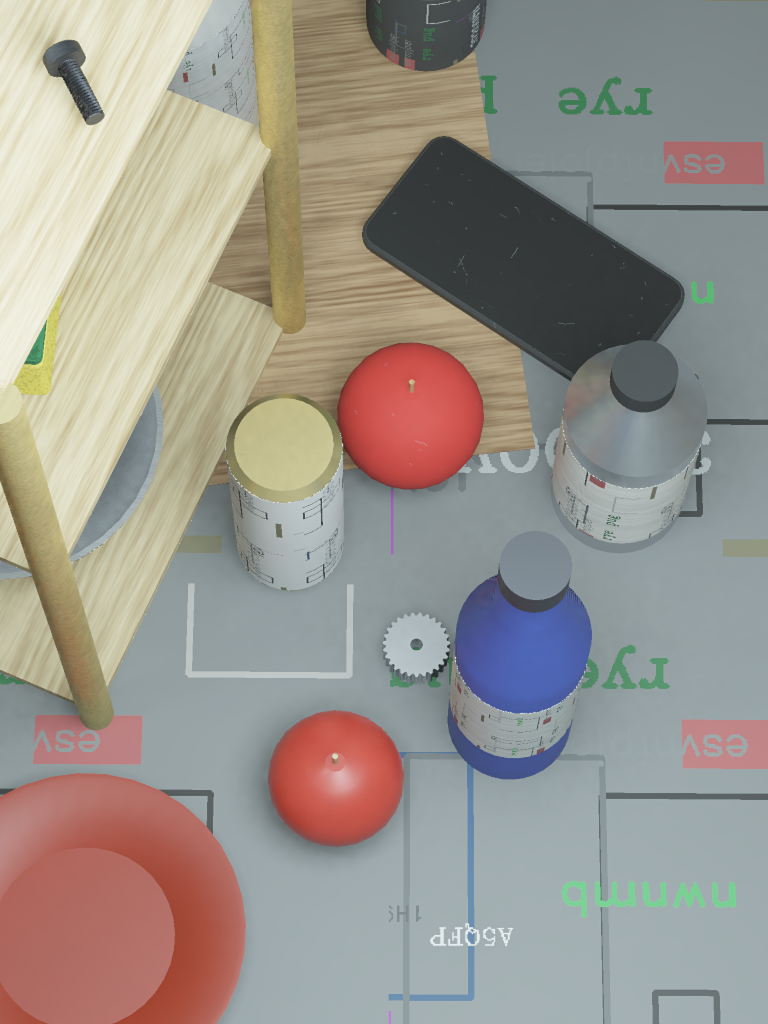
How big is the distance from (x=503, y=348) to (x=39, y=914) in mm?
368

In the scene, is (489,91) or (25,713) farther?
(489,91)

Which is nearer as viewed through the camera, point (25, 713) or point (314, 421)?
point (314, 421)

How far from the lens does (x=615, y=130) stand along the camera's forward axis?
1.512m

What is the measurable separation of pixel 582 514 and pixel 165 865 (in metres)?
0.262

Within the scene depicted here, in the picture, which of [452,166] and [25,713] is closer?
[25,713]

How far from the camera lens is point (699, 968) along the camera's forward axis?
4.465ft

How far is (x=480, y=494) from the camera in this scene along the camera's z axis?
144.2 centimetres

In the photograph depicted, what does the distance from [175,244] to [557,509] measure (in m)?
0.270

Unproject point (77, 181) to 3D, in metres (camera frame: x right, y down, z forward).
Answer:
(-0.112, -0.121, 1.055)

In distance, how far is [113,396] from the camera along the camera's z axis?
1.239 meters

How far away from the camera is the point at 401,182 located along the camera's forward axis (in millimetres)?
1491

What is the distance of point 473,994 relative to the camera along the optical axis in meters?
1.356

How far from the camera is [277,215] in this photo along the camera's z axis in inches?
52.81

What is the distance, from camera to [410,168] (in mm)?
1494

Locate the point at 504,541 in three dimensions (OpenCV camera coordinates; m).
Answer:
(0.060, 0.015, 1.433)

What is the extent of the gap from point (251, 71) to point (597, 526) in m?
0.284
